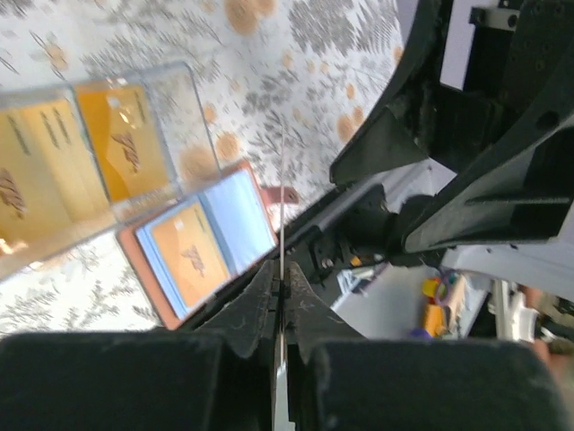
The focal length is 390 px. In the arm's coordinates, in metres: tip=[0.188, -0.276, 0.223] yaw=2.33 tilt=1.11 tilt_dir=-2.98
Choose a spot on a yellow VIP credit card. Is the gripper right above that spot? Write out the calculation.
Yellow VIP credit card: pixel (126, 145)
Where the gripper would land: (72, 236)
Gap right in the image ≈ 0.043 m
Gap up in the image ≈ 0.073 m
Image right, in the arm's axes = (cos(yaw), sin(yaw)) = (cos(2.33), sin(2.33)) = (-0.688, 0.725)
Image up, in the arm's axes = (-sin(yaw), cos(yaw)) = (-0.725, -0.688)
Move = gap right × image right + gap up × image up = 0.043 × (-0.688, 0.725) + 0.073 × (-0.725, -0.688) = (-0.083, -0.019) m
New position = tip + move = (0.188, -0.276) + (-0.083, -0.019) = (0.105, -0.295) m
Distance to move = √((-0.083)² + (-0.019)²) = 0.085 m
Lined up (within 0.02 m)? 0.085 ≥ 0.02, so no
